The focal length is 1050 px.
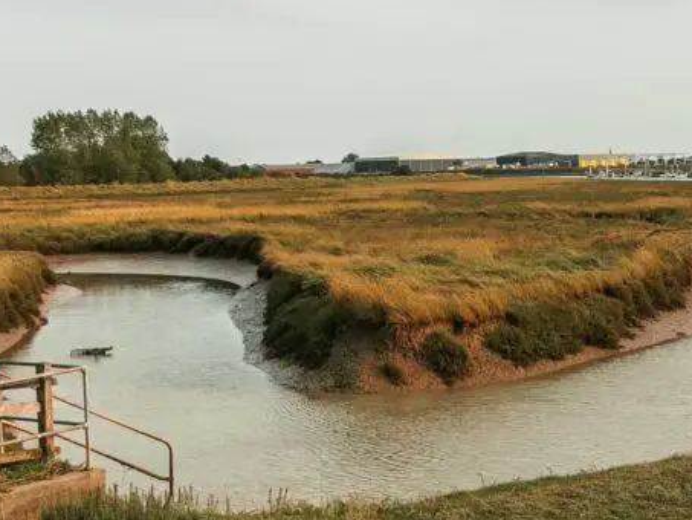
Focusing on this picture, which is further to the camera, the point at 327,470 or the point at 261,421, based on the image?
the point at 261,421

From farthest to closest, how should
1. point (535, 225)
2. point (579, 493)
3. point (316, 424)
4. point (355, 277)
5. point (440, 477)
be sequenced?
point (535, 225) → point (355, 277) → point (316, 424) → point (440, 477) → point (579, 493)

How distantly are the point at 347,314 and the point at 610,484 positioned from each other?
16.2 meters

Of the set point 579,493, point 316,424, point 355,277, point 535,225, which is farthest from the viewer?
point 535,225

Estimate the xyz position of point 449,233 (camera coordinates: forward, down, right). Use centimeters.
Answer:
(5444, -138, 544)

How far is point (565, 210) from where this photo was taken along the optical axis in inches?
2855

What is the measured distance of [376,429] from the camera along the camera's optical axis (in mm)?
22501

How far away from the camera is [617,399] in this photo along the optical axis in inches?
936

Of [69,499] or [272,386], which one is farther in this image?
[272,386]

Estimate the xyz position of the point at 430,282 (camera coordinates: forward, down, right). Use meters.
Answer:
(31.43, 0.66, 2.54)

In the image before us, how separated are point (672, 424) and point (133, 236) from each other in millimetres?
47486

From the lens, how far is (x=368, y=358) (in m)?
27.4

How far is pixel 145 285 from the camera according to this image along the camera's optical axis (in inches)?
2018

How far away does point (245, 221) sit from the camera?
67.4 m

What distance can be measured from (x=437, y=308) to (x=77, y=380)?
9.63 meters

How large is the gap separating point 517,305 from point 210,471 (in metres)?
12.9

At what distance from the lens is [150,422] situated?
77.3ft

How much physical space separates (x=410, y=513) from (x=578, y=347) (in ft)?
57.3

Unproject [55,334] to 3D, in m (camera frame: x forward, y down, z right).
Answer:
(37.21, 2.40, -9.54)

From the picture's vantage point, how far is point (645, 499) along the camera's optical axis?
12.9 metres

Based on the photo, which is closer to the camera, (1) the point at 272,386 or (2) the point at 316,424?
(2) the point at 316,424

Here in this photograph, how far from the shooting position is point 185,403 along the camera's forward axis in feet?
84.2

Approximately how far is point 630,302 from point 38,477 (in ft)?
76.7
